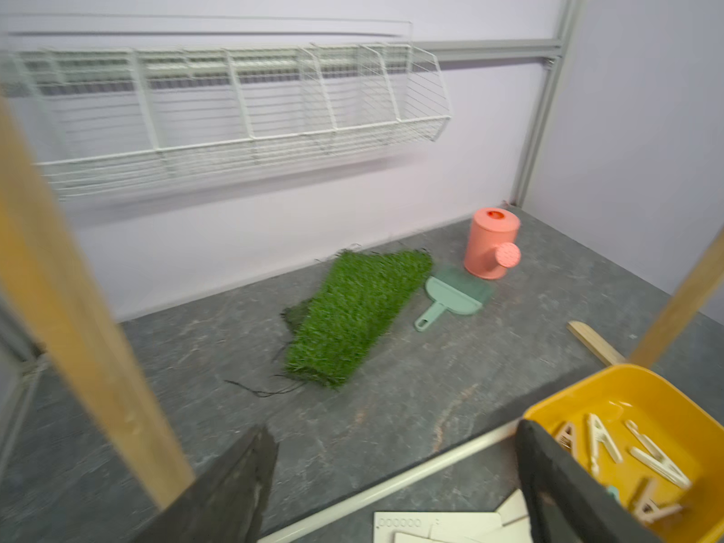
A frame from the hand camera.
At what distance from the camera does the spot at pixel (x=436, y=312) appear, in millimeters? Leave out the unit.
574
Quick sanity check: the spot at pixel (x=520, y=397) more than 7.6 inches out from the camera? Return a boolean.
true
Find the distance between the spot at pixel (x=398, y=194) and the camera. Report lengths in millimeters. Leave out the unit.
766
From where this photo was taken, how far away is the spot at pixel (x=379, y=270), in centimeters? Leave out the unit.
61.1
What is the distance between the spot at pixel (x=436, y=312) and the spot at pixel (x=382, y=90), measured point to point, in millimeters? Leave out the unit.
430
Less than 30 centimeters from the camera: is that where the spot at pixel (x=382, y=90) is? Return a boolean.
false
